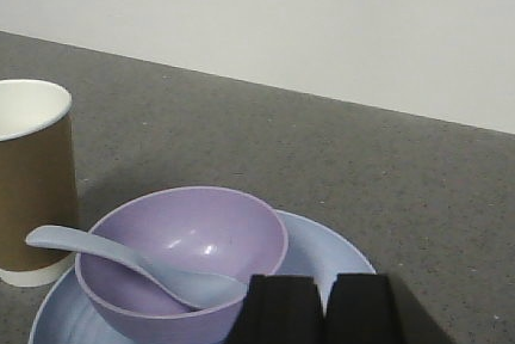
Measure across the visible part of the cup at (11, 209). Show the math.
Actual size ≈ 14.7 cm
Opposite edges: (3, 80), (17, 285)
Apparent size = √((17 - 3)² + (285 - 80)²) = 205 px
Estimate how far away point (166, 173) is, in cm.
56.5
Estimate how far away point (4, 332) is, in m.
0.389
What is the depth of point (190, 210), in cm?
44.1
